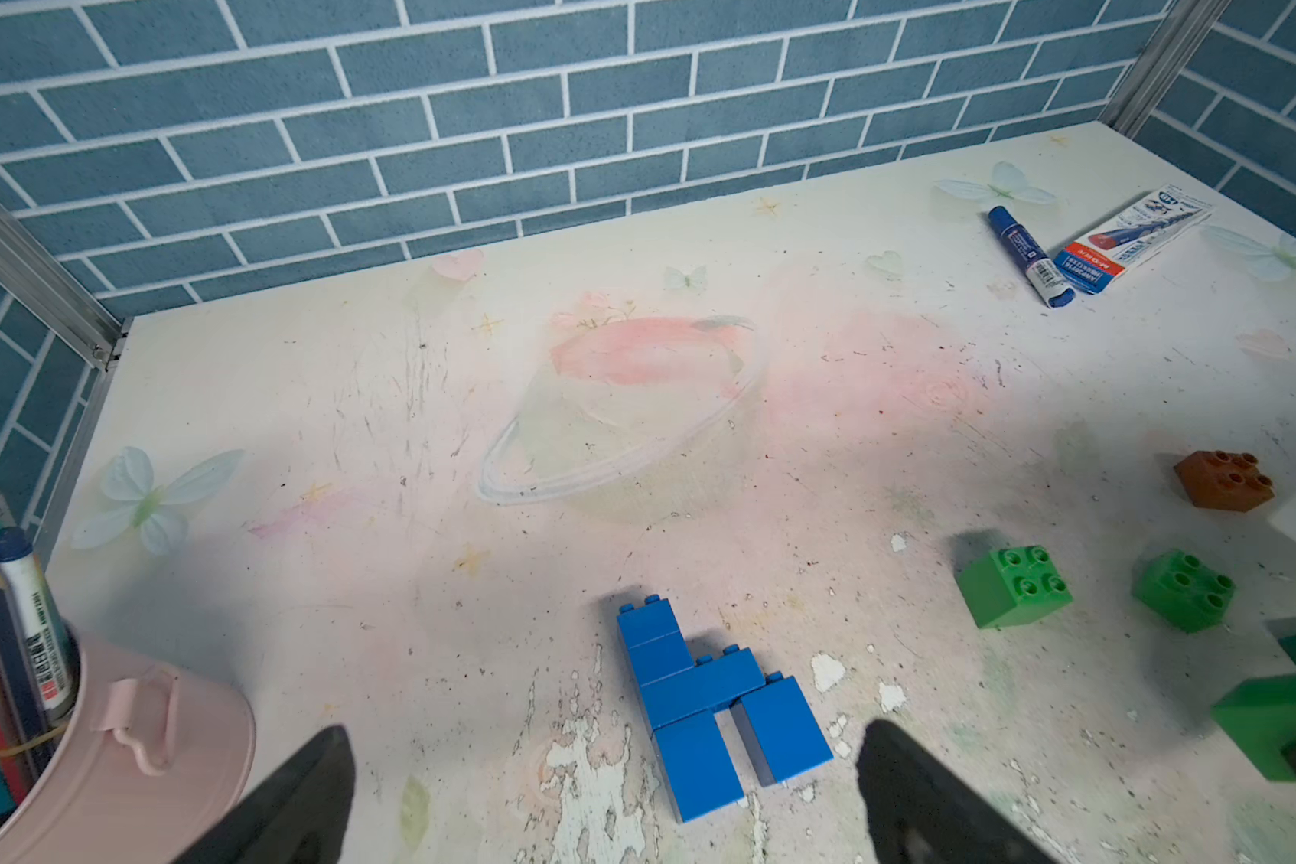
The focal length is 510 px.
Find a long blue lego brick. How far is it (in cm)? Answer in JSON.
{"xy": [706, 789], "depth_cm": 24.7}
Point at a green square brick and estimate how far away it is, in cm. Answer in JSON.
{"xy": [1012, 585], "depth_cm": 28.5}
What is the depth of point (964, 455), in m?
0.374
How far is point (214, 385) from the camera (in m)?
0.444
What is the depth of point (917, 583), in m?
0.326
